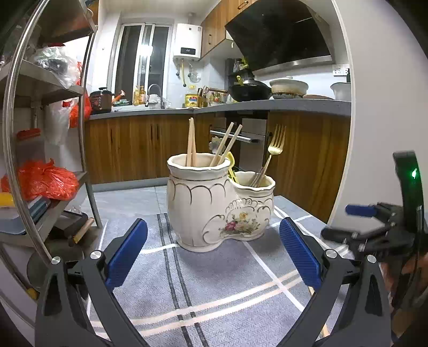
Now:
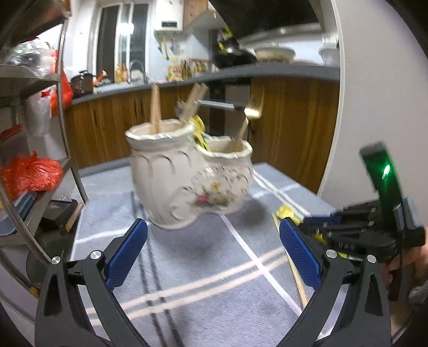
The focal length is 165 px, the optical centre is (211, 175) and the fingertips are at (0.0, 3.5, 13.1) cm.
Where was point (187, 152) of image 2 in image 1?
[223, 183]
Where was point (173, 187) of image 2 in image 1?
[209, 214]
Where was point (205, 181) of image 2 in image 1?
[235, 210]
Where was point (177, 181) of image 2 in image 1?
[213, 209]
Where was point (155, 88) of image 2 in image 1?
[191, 120]
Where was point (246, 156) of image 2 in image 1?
[270, 189]
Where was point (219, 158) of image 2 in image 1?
[247, 190]
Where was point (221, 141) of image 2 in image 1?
[246, 174]
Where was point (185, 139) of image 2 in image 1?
[222, 172]
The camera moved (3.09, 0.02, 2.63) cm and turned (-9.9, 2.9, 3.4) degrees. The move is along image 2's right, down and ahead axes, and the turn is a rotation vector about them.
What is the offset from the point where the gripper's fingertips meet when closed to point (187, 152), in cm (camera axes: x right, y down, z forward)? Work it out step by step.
Same point in image 1: (223, 183)
Lens distortion: small
Corrected for the turn = (223, 183) rotated by (9.9, -2.9, -3.4) degrees = (214, 154)
Disparity in x = 214 − 187 = 27 px
Pixels from centre = 214 − 211 = 3 px
Depth = (focal length × move right − pixels from centre × move ahead) / disparity = (165 × 3.09 − 3 × 2.63) / 27 = (509.85 − 7.89) / 27 = 501.96 / 27 = 18.6 cm
Right of the camera = (x − centre x) × depth / focal length = (187 − 211) × 18.6 / 165 = -2.7 cm
Down from the camera = (y − centre y) × depth / focal length = (152 − 175) × 18.6 / 165 = -2.6 cm
Offset = (right, down, depth) − fingertips = (-2.7, -2.6, 18.6) − (0.0, 3.5, 13.1) = (-2.7, -6.1, 5.5) cm
Between the fingers? no
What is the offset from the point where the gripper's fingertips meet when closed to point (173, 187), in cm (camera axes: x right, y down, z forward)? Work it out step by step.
Same point in image 1: (209, 214)
Lens distortion: small
Corrected for the turn = (209, 214) rotated by (9.9, -2.9, -3.4) degrees = (202, 185)
Disparity in x = 202 − 173 = 29 px
Pixels from centre = 202 − 211 = -9 px
Depth = (focal length × move right − pixels from centre × move ahead) / disparity = (165 × 3.09 − (-9) × 2.63) / 29 = (509.85 − (-23.67)) / 29 = 533.52 / 29 = 18.4 cm
Right of the camera ≈ -4.4 cm
Down from the camera ≈ 1.3 cm
Offset = (right, down, depth) − fingertips = (-4.4, 1.3, 18.4) − (0.0, 3.5, 13.1) = (-4.4, -2.2, 5.3) cm
Between the fingers? no
